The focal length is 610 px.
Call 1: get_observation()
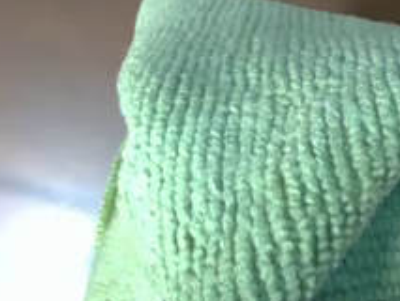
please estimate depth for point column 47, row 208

40.1 centimetres.

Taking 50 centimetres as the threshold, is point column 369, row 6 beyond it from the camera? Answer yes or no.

No.

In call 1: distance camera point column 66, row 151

39.8 centimetres.

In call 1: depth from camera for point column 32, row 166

40.2 centimetres.

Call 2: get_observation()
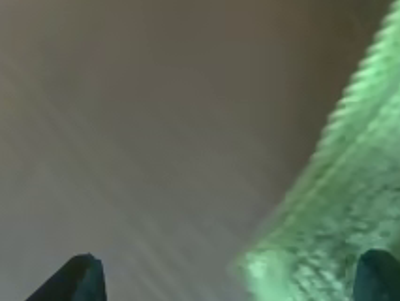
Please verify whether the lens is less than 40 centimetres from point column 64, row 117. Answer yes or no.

Yes.

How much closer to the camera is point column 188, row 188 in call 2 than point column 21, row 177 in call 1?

24.8 centimetres.

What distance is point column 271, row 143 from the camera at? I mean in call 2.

14.5 centimetres.

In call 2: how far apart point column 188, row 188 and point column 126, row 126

2.8 centimetres.

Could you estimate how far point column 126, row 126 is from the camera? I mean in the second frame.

17.1 centimetres.

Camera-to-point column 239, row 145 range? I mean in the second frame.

15.0 centimetres.

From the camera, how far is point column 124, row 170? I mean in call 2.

16.9 centimetres.

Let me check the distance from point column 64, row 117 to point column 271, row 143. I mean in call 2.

7.1 centimetres.

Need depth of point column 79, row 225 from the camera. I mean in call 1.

39.7 centimetres.

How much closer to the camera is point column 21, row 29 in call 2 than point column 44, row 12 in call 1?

19.6 centimetres.

